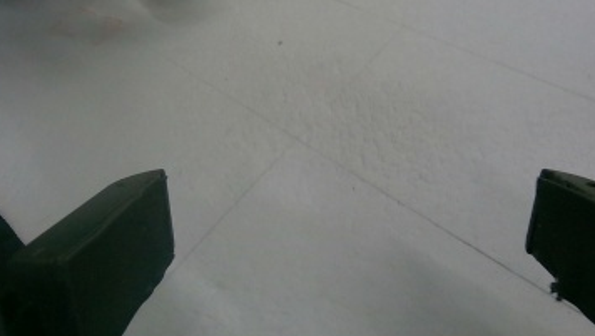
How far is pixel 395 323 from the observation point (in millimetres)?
125

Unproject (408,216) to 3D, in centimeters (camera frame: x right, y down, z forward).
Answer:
(4.5, 1.9, 14.4)

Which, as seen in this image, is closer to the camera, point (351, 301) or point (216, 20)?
point (351, 301)

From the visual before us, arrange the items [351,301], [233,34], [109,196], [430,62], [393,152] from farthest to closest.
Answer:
[233,34], [430,62], [393,152], [351,301], [109,196]

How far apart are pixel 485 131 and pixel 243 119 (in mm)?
113

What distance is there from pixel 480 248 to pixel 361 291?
4.8cm

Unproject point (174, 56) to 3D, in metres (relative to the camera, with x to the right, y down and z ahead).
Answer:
(-0.070, -0.065, 0.211)

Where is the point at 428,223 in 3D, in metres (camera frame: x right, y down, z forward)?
(0.052, 0.022, 0.141)

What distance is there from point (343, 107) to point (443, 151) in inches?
2.01

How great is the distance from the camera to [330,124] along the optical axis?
0.172 meters

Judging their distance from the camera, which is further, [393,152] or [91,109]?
[91,109]

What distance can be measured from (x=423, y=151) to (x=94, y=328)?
13.4 cm

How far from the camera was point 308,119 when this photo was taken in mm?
175

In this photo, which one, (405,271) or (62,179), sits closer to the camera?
(405,271)

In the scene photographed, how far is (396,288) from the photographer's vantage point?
13.1 centimetres

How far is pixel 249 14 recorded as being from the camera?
0.727 ft

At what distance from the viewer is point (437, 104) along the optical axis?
16.9cm

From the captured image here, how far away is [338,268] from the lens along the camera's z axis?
5.42 inches

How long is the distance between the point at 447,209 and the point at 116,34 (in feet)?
0.711

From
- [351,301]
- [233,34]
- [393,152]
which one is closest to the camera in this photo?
[351,301]

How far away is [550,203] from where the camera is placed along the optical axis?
8.1 cm

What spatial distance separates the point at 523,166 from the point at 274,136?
0.360 feet

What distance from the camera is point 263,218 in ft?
0.501
